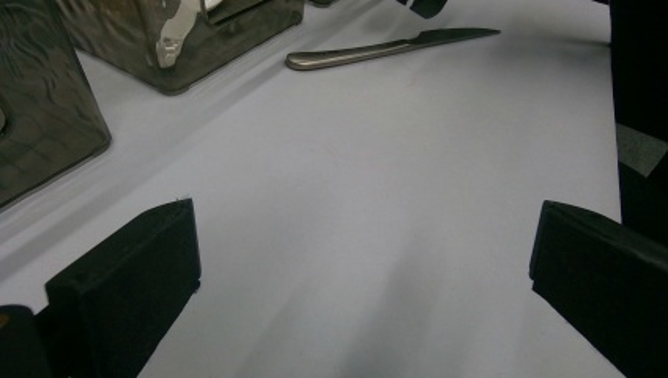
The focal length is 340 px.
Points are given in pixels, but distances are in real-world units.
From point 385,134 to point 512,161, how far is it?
0.274ft

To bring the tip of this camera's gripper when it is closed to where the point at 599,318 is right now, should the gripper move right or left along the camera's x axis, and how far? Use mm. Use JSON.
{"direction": "right", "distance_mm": 45}

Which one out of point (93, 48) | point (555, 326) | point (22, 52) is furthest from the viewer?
point (93, 48)

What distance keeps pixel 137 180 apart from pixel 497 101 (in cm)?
24.7

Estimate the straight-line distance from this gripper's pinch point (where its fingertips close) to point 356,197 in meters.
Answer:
0.066

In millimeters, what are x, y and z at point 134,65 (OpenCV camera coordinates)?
(-120, -74, 203)

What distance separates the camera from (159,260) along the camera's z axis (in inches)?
2.79

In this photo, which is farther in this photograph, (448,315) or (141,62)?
(141,62)

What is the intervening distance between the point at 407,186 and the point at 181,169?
4.71 inches

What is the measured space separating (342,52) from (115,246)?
0.232m

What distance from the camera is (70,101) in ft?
0.488

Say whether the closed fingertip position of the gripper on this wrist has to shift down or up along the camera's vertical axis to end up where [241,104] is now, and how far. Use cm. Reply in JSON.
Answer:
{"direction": "up", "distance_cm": 6.0}

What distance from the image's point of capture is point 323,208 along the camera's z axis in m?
0.172

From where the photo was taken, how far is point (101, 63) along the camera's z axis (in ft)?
0.720

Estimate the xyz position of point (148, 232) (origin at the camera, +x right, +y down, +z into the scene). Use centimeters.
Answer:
(-3.8, 0.9, 7.0)

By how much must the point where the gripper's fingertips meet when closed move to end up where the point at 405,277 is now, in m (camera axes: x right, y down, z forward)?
(0.023, 0.033, 0.040)

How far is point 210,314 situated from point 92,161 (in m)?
0.103

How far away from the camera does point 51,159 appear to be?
154 mm

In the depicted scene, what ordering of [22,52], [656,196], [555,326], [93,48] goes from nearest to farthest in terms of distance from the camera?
1. [22,52]
2. [555,326]
3. [93,48]
4. [656,196]

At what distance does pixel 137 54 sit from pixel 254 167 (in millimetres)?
98

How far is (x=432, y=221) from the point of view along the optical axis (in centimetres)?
17.7

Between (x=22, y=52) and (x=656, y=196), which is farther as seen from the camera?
(x=656, y=196)

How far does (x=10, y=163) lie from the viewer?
5.50 inches

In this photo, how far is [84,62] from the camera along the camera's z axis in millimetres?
218

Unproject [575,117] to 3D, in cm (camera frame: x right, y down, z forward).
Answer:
(18.6, -5.5, 26.1)

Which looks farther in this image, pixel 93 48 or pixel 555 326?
pixel 93 48

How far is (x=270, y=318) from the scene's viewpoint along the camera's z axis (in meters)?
0.134
